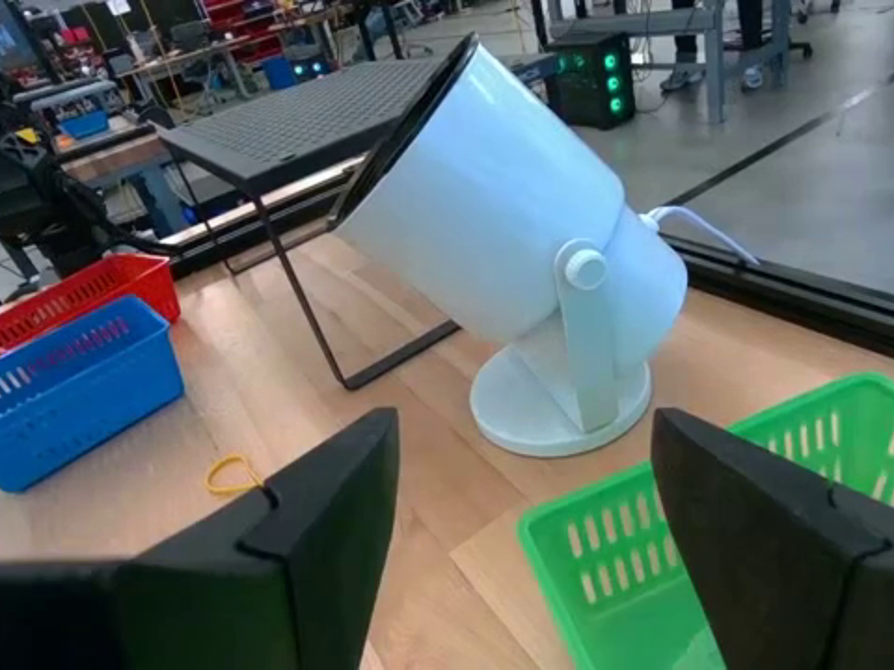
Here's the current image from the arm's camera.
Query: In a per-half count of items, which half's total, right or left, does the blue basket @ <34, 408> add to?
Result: left
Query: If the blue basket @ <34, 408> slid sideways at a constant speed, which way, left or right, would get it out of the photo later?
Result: right
